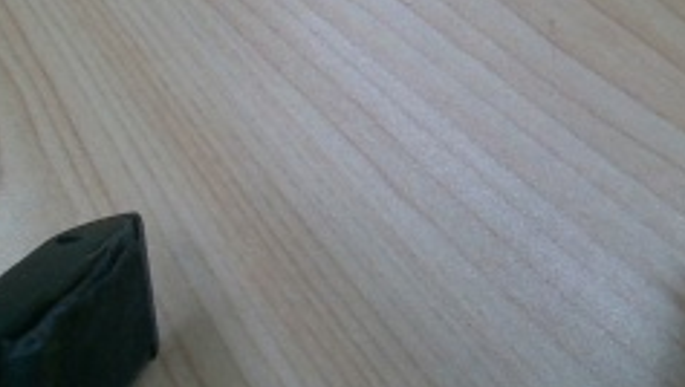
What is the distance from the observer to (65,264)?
72mm

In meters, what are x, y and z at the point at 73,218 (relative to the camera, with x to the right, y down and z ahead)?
(-0.045, 0.004, 0.110)

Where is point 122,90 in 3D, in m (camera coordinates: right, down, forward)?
(-0.041, -0.019, 0.122)

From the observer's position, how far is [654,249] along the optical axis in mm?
100

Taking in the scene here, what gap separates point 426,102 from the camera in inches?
4.58

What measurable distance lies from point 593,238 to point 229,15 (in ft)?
0.271

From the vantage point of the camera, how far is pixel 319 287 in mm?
101

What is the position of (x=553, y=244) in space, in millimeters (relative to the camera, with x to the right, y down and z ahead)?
(35, 8, 102)

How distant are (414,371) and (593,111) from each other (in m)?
0.058

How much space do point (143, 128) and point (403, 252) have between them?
0.174 feet

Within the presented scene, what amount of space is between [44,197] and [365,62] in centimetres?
6.2

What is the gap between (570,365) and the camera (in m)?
0.093

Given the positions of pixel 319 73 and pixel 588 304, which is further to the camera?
pixel 319 73

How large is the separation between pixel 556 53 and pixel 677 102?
2.4 centimetres

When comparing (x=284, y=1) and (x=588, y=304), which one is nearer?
(x=588, y=304)

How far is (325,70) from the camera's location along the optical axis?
121 mm

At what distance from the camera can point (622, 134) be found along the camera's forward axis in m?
0.110

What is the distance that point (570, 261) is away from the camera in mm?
100

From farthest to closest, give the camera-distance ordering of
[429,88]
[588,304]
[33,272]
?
[429,88]
[588,304]
[33,272]

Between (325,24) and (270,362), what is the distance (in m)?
0.067

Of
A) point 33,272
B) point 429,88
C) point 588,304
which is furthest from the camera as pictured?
point 429,88

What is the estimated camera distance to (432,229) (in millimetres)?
104

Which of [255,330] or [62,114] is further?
[62,114]
